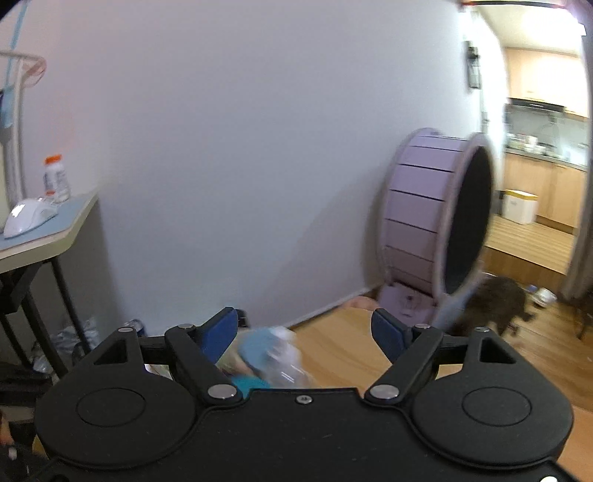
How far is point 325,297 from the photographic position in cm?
119.9

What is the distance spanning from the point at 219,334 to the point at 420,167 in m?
1.022

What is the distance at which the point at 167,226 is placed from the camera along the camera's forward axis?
70.9cm

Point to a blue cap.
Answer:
[258, 347]

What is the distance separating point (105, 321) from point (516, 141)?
3.950 m

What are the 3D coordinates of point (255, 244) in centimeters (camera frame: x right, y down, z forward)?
(-15.8, -0.8, 90.8)

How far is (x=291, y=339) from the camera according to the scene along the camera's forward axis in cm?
21.7

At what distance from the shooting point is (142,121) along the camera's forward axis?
0.575 metres

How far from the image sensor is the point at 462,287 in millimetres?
1270

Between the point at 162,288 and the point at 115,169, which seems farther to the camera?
the point at 162,288

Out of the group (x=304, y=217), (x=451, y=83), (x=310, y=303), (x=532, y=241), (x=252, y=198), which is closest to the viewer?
(x=252, y=198)

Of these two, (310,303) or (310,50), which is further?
(310,303)

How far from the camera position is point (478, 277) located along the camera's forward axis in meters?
1.418

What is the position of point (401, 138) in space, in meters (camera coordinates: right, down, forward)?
(0.472, -0.523, 1.207)

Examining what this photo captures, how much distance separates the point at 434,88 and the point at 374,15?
23.96 inches

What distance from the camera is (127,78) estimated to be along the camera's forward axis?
1.650ft

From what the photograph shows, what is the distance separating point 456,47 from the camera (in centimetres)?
134.9

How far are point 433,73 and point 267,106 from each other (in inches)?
45.06
